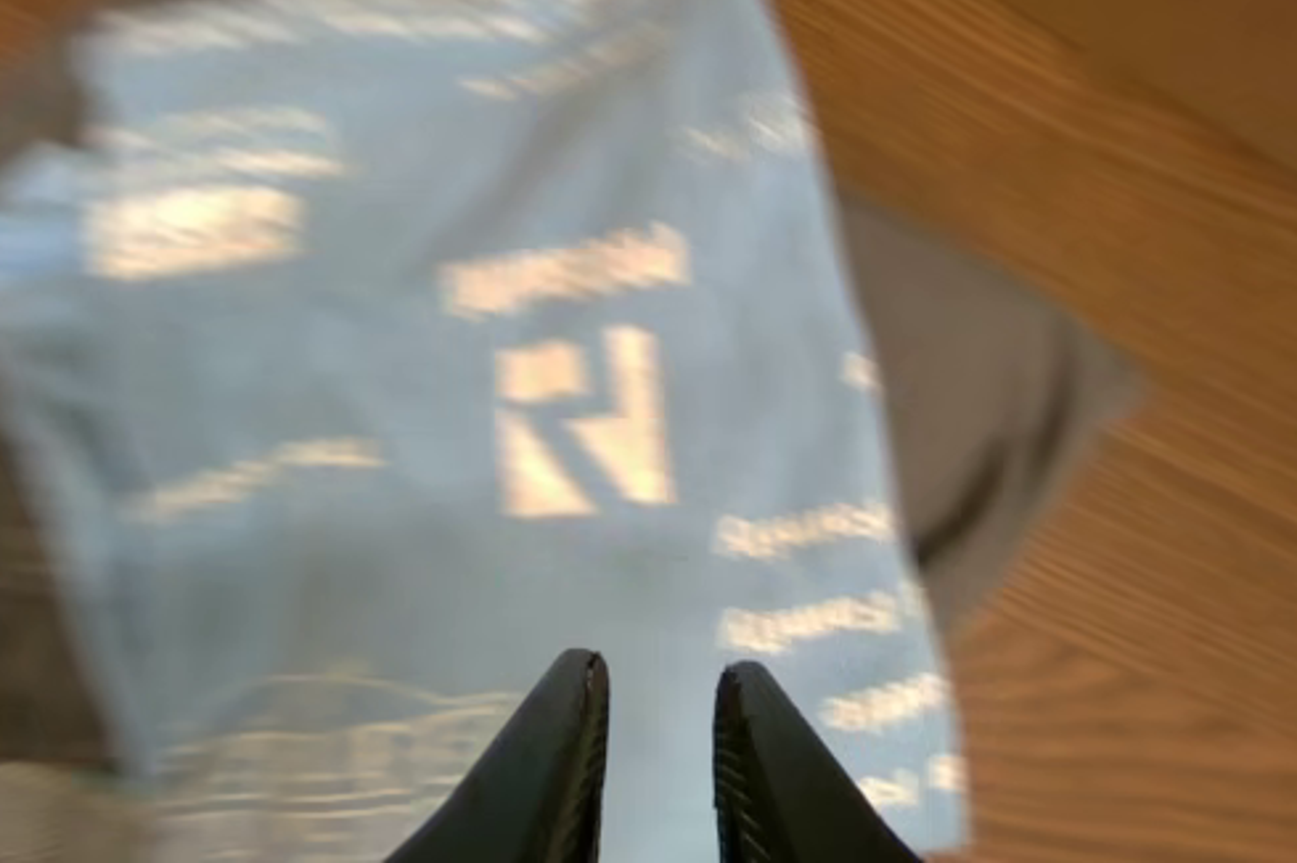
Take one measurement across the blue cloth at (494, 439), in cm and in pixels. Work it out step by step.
Actual span ≈ 20.3 cm
Edge pixels: (53, 542), (868, 352)
Span in the image = sqrt((868 - 53)^2 + (542 - 352)^2) = 837 px
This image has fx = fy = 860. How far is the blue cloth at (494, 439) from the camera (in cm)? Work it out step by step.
Distance from the camera = focal length * actual span / span in the image = 860 * 20.3 / 837 = 20.9 cm
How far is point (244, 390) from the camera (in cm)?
21.0
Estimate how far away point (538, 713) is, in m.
0.076
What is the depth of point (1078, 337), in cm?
25.6
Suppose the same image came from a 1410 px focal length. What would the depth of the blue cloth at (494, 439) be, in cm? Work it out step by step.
Distance from the camera = focal length * actual span / span in the image = 1410 * 20.3 / 837 = 34.2 cm
